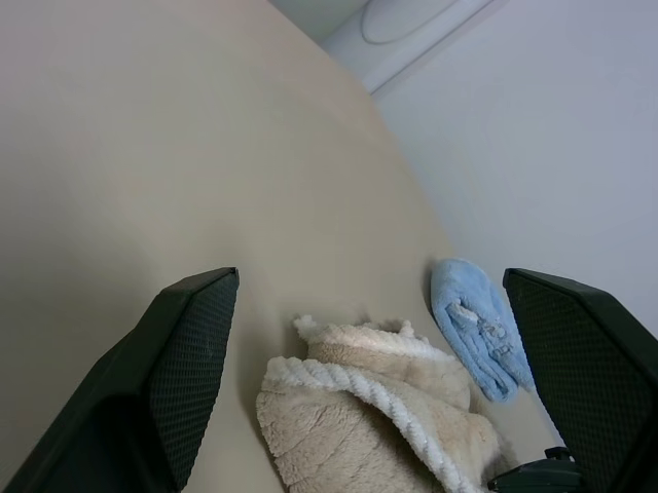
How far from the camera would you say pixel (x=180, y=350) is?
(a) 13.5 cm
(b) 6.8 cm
b
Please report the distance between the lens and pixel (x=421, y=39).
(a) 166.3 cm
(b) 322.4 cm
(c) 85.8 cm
c
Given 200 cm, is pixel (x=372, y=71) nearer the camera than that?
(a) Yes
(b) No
a
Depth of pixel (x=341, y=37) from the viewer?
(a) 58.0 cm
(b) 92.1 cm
b
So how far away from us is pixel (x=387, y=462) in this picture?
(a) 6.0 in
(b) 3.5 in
a
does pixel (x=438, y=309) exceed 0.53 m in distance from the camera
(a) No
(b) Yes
a
